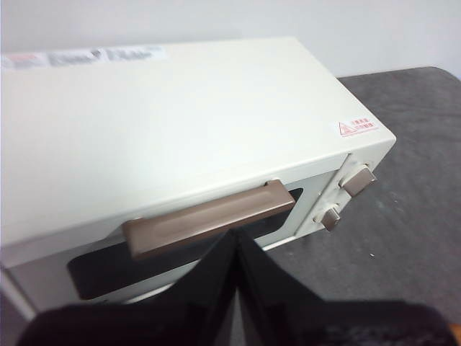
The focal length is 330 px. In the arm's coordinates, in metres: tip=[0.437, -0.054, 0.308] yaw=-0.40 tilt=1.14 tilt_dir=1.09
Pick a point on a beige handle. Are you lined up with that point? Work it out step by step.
Beige handle: pixel (149, 237)
Spot straight below the gripper: (212, 333)
Error right in the picture ≈ -0.047 m
Error up in the picture ≈ 0.065 m
Picture right, in the arm's axes = (cos(yaw), sin(yaw)) = (cos(-0.40), sin(-0.40)) = (0.921, -0.389)
Picture up, in the arm's axes = (-sin(yaw), cos(yaw)) = (0.389, 0.921)
Move = error right × picture right + error up × picture up = -0.047 × (0.921, -0.389) + 0.065 × (0.389, 0.921) = (-0.018, 0.078) m
Goal = tip + move = (0.437, -0.054) + (-0.018, 0.078) = (0.419, 0.024) m
Length of the move = √((-0.018)² + 0.078²) = 0.080 m
Lined up (within 0.02 m)? 0.080 ≥ 0.02, so no
